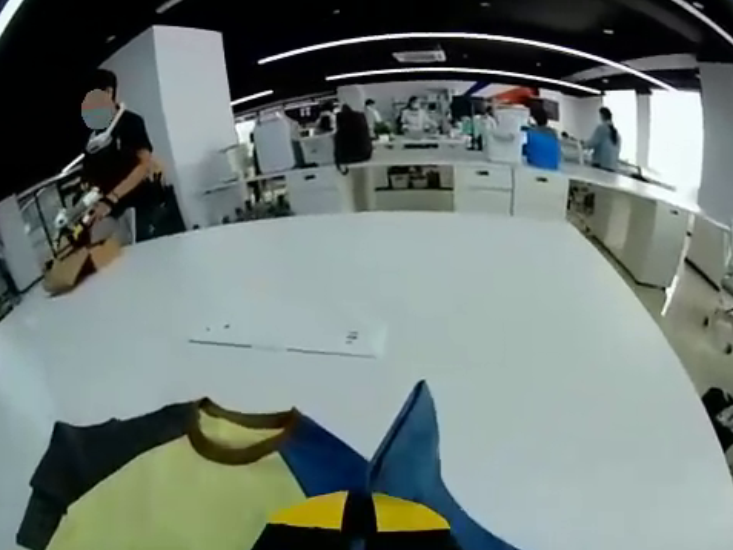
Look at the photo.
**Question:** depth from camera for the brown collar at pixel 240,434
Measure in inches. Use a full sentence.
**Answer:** The brown collar at pixel 240,434 has a depth from the camera of 10.5 inches.

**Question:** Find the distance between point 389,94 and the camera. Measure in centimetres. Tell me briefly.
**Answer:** From the lens, point 389,94 is about 517.9 centimetres away.

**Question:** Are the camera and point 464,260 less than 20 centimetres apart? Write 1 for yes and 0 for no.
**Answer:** 0

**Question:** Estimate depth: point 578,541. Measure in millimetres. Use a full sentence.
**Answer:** From the viewpoint of this photo, point 578,541 is 147 millimetres away.

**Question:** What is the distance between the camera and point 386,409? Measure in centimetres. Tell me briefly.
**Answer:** The distance from the camera to point 386,409 is 30.0 centimetres.

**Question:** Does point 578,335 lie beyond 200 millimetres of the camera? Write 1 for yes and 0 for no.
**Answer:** 1

